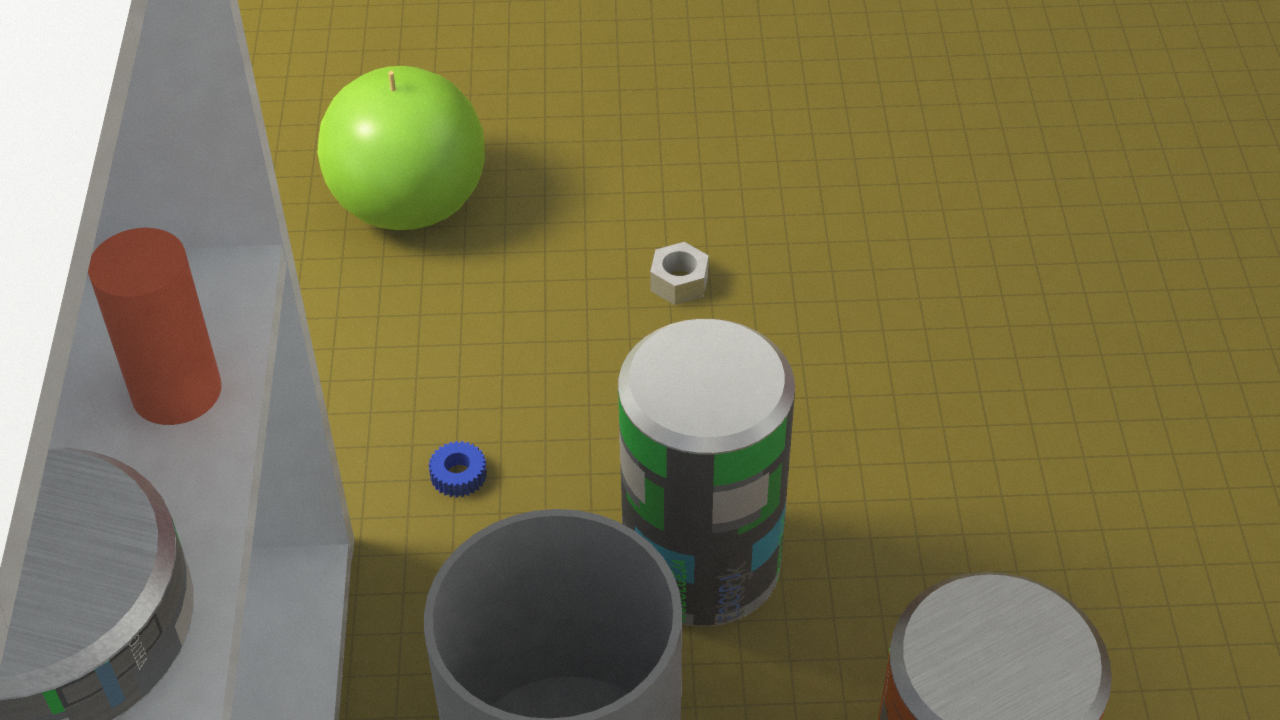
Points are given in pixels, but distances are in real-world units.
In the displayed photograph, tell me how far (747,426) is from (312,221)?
333 mm

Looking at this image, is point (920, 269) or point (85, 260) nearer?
point (85, 260)

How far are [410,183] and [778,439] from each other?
0.266 meters

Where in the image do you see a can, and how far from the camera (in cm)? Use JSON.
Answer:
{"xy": [708, 461], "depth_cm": 67.1}

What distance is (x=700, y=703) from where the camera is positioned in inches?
28.89

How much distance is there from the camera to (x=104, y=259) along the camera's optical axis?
55.3 cm

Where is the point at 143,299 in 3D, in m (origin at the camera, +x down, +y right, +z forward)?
(-0.018, -0.147, 0.545)

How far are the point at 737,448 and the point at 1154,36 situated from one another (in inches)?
18.34

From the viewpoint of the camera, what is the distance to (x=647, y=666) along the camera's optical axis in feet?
2.311

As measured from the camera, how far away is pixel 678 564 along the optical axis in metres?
0.723

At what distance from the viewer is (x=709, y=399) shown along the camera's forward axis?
0.679 m

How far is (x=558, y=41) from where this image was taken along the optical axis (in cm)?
100.8

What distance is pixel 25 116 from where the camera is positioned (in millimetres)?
418

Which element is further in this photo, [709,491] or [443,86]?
[443,86]

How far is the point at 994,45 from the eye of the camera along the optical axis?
1.002 metres

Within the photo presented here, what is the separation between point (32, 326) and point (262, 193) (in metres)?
0.252

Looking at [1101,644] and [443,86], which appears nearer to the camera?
[1101,644]

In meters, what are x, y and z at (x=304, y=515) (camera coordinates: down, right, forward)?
(0.064, -0.138, 0.758)

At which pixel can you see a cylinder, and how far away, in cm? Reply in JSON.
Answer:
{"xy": [156, 325], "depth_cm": 55.4}
